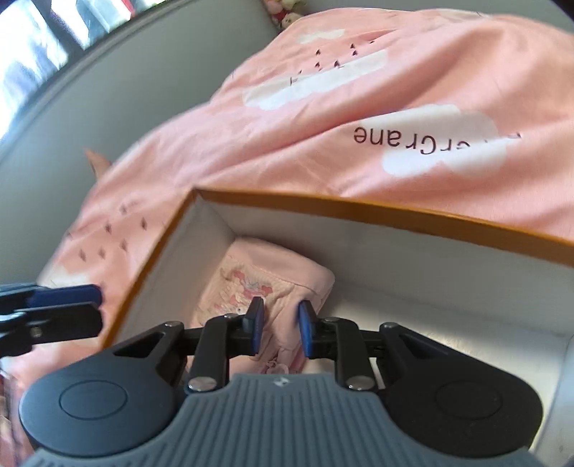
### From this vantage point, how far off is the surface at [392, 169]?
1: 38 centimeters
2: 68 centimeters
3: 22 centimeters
3: 22 centimeters

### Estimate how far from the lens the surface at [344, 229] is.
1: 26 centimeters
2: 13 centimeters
2: 13 centimeters

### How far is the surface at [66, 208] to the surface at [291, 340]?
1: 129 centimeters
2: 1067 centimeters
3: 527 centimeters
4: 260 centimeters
1: 129 centimeters

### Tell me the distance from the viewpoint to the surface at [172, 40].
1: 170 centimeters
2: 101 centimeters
2: 101 centimeters

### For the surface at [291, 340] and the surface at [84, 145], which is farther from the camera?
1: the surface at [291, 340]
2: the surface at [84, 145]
2: the surface at [84, 145]

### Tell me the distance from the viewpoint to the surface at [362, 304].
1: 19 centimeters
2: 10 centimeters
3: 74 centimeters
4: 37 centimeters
1: 19 centimeters

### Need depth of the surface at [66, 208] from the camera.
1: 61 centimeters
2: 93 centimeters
2: 93 centimeters

